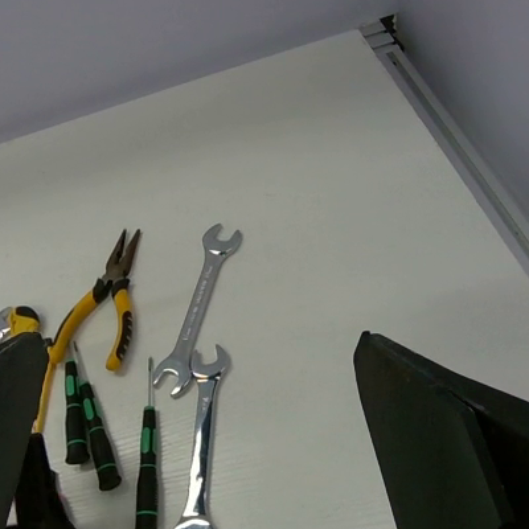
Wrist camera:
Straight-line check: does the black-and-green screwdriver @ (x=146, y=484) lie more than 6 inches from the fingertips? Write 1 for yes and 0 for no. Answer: 1
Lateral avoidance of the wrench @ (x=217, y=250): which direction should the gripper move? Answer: Left
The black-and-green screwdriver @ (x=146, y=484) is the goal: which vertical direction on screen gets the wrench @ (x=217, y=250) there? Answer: Down
